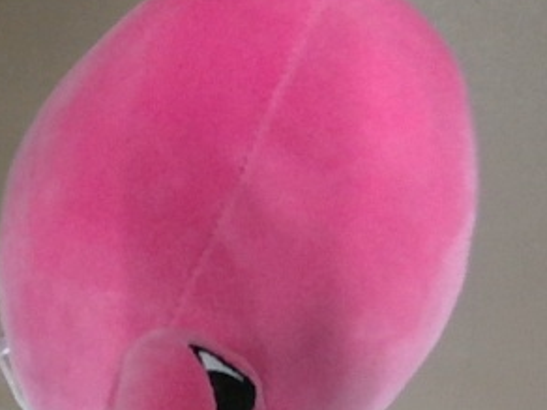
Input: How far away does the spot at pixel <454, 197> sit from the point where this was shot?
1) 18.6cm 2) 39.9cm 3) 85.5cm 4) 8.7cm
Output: 1
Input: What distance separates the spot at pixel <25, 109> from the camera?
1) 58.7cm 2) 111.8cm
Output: 1
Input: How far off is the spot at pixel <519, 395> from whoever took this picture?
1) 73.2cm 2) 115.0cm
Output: 1
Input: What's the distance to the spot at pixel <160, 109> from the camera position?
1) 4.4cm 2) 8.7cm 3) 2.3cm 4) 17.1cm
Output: 4
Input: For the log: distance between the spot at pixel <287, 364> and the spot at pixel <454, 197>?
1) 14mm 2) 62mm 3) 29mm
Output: 2
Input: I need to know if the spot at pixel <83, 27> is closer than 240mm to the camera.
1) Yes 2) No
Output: 2
